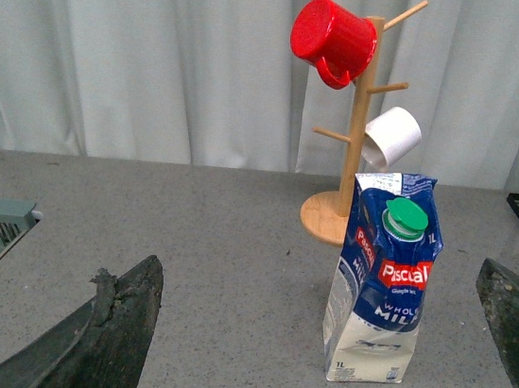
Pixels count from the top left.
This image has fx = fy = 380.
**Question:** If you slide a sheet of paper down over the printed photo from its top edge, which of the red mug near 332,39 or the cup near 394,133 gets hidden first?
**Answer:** the red mug

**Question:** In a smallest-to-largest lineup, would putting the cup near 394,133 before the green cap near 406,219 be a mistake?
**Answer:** yes

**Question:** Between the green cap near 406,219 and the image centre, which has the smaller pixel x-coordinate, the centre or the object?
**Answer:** the centre

